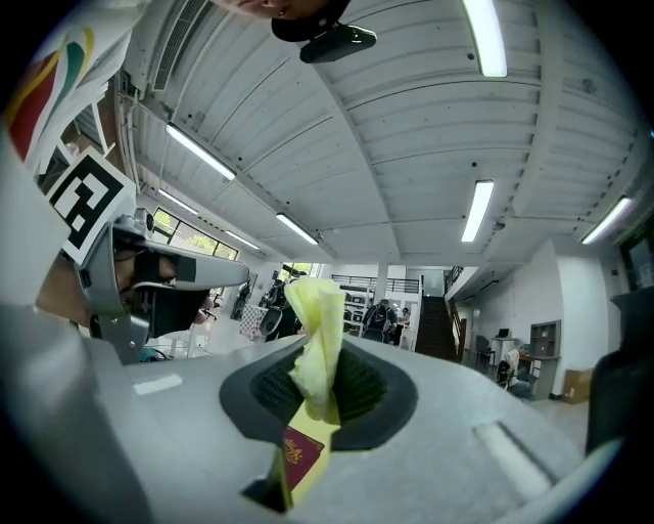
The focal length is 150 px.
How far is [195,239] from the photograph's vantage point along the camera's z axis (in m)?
4.30

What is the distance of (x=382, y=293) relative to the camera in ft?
11.37

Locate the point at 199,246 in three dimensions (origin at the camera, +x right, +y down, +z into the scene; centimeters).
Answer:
(-429.1, -42.7, 441.4)

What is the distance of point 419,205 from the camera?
6.613 feet

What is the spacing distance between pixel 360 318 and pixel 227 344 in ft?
8.75

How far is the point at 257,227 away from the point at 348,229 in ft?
8.25

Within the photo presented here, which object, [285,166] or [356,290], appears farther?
[356,290]

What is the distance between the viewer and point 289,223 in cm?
271.2

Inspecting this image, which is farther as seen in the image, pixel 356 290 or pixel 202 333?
pixel 356 290

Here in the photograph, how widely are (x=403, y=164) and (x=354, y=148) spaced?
63.5cm

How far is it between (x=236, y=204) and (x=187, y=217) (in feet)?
8.59

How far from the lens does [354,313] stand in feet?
10.69

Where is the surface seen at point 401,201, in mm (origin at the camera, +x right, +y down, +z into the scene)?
(1127, -851, 2063)

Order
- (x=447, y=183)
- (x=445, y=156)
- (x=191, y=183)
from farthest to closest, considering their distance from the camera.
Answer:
(x=191, y=183) > (x=447, y=183) > (x=445, y=156)

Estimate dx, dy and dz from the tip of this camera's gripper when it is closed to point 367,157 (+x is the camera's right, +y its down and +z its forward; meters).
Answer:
(0.481, -1.189, 1.400)

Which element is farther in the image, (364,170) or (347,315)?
(347,315)

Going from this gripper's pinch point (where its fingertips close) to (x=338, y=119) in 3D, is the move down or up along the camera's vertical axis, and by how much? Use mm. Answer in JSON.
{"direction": "up", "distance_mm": 1304}

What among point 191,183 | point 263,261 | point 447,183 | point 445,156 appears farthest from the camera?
point 263,261

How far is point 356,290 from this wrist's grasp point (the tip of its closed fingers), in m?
3.60

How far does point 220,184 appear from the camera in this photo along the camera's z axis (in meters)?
2.52

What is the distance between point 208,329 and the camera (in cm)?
258.1

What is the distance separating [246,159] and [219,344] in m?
3.02

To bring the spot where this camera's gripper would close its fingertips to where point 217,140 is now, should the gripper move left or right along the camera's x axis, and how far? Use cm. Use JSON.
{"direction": "left", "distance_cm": 153.0}

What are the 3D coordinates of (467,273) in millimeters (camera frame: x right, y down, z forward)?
(4000, 426, 3392)

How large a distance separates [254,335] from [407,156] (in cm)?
411.6

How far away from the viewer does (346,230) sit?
3192 mm

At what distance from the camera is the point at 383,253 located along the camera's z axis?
3765mm
